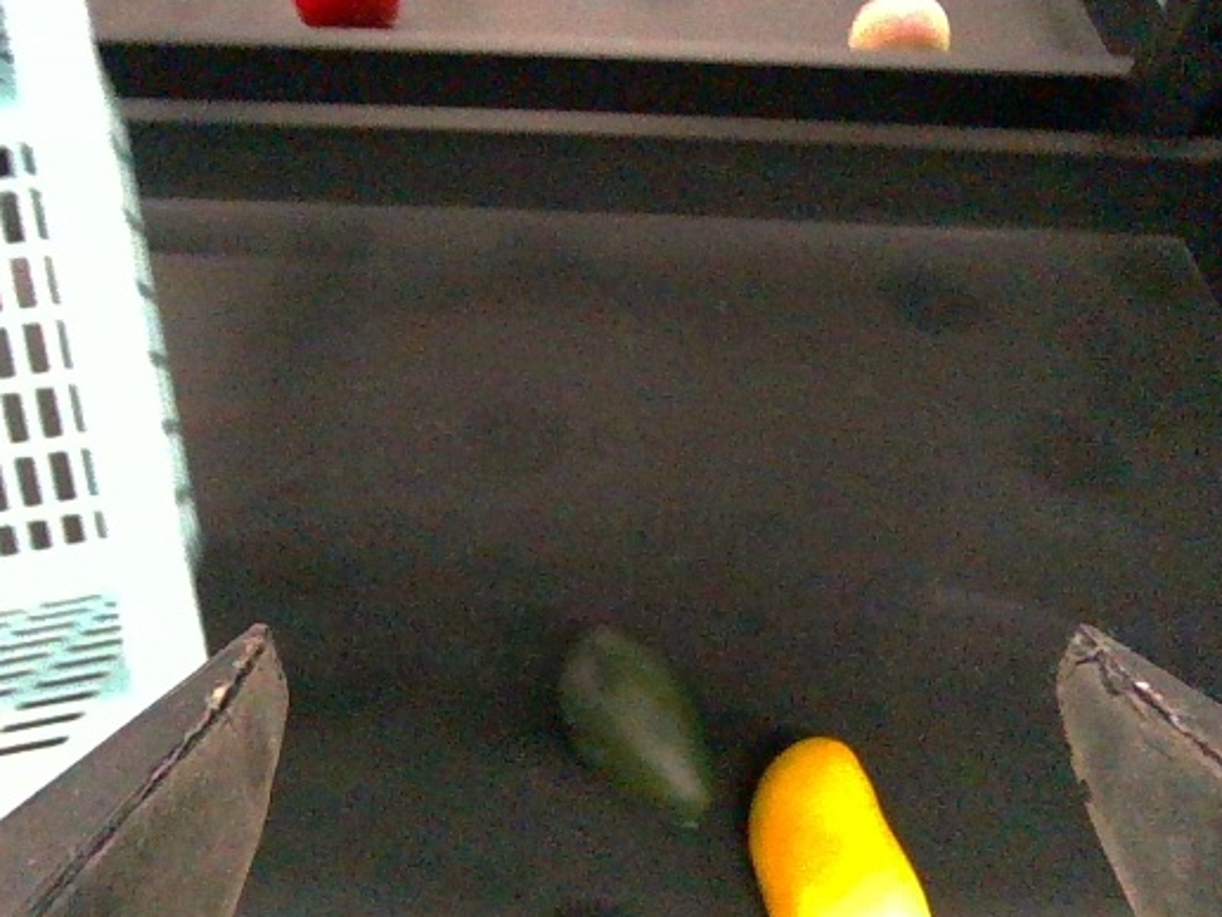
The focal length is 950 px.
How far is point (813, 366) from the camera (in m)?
0.600
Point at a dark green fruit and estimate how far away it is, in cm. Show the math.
Pixel: (640, 721)
Edge pixels: (565, 666), (715, 779)
Apparent span = √((715 − 565)² + (779 − 666)²) = 188 px
Actual span ≈ 8.5 cm
Distance from the camera = focal length × actual span / apparent span = 950 × 8.5 / 188 = 43.0 cm
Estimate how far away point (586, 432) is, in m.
0.568
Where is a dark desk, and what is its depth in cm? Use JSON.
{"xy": [766, 406], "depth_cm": 58.0}
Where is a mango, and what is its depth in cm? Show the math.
Pixel: (841, 877)
Edge pixels: (764, 901), (906, 855)
Apparent span = √((906 − 764)² + (901 − 855)²) = 149 px
Actual span ≈ 6.1 cm
Distance from the camera = focal length × actual span / apparent span = 950 × 6.1 / 149 = 38.9 cm
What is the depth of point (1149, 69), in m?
0.665
